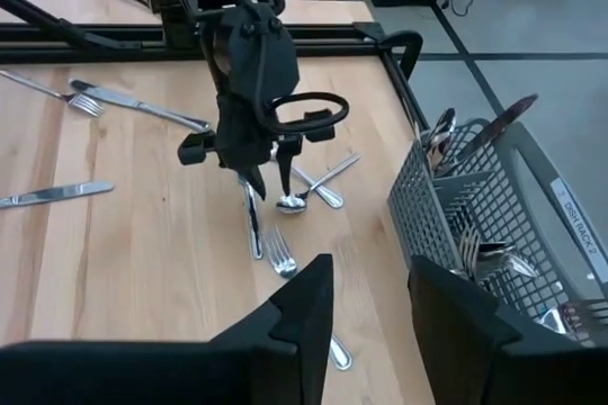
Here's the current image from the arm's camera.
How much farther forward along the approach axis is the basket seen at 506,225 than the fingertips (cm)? 27.8 centimeters or so.
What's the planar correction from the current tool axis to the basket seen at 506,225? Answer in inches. The gripper should go 7.0 inches to the right and 4.4 inches down.
